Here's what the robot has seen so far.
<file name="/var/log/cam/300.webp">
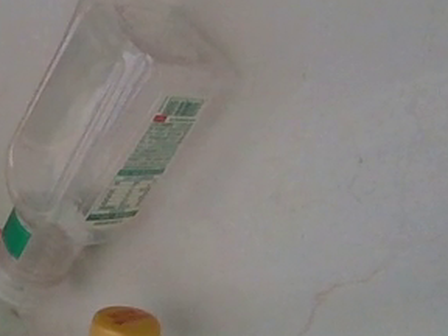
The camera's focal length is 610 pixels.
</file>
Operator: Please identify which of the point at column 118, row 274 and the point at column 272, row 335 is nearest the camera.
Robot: The point at column 272, row 335.
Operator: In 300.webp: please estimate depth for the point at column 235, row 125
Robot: Approx. 263 millimeters.
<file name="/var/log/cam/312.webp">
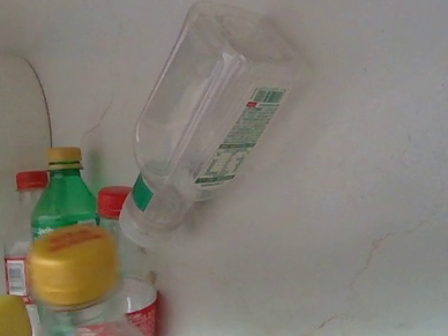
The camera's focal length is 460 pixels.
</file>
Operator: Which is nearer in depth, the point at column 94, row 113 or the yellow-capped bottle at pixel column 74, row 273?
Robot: The yellow-capped bottle at pixel column 74, row 273.
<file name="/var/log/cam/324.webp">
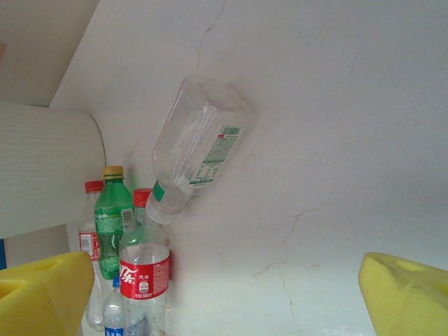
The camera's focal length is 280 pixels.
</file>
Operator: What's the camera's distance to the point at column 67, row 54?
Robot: Approx. 616 millimeters.
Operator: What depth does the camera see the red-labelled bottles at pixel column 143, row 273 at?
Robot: Approx. 324 millimeters.
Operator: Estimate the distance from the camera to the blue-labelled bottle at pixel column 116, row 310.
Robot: Approx. 405 millimeters.
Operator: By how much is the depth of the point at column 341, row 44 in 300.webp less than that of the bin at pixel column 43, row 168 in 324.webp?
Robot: 191 millimeters.
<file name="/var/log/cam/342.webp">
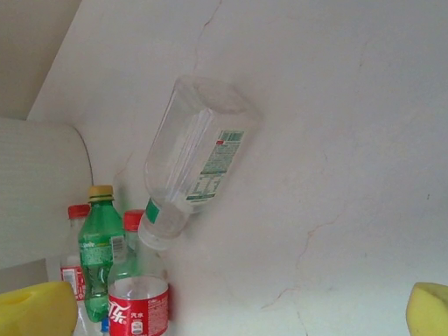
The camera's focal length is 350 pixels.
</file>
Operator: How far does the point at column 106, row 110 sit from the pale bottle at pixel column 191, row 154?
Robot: Approx. 281 millimeters.
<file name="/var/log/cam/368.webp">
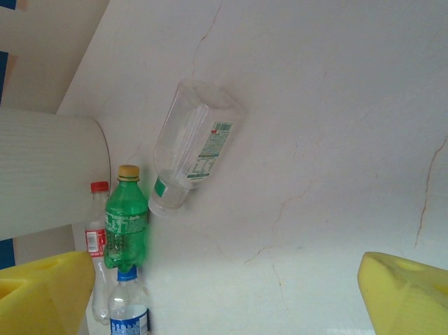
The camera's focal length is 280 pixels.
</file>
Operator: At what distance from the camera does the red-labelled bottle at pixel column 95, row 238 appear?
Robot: Approx. 459 millimeters.
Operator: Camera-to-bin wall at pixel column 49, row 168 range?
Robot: Approx. 450 millimeters.
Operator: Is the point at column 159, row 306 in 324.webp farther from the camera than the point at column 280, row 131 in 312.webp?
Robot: Yes.
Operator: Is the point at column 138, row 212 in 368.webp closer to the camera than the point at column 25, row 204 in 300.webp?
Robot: No.
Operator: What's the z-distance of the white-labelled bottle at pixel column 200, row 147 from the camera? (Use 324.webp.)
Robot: Approx. 235 millimeters.
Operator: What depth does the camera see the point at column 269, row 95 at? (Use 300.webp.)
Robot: Approx. 252 millimeters.
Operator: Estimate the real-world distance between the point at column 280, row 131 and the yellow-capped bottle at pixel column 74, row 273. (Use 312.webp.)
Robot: Approx. 146 millimeters.
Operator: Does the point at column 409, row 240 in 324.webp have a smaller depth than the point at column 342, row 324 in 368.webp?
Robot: Yes.
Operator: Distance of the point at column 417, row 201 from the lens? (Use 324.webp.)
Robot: Approx. 167 millimeters.
